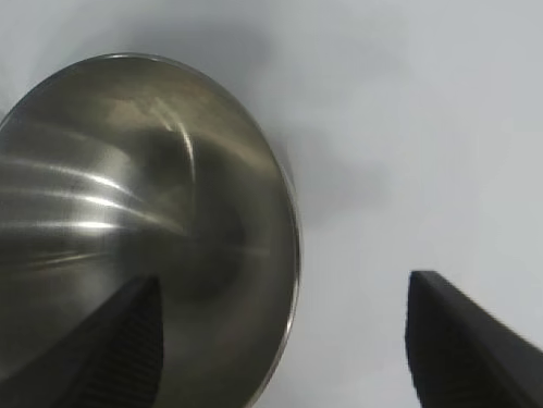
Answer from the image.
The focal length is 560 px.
The bowl @ (130,238) or point (133,390), farther from camera? Not visible? Then just say null.
=> bowl @ (130,238)
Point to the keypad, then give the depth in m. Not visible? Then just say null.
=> null
